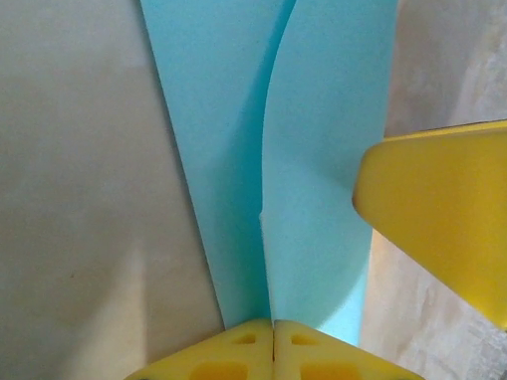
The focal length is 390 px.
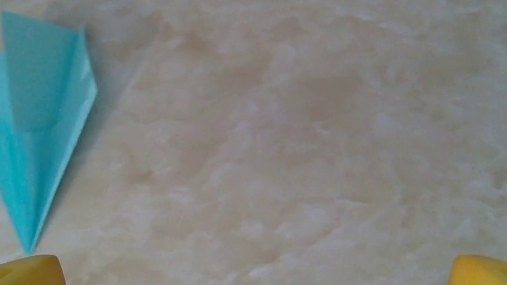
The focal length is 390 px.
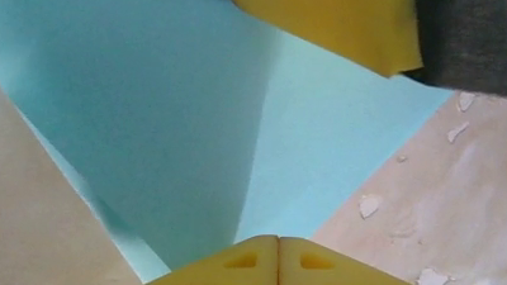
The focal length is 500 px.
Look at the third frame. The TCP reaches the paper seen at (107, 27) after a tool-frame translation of 3 centimeters left, 4 centimeters up and 1 centimeter forward.
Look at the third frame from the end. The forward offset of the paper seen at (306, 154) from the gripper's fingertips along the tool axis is 2 centimeters.
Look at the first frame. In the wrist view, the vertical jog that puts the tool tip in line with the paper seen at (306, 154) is 4 centimeters up.
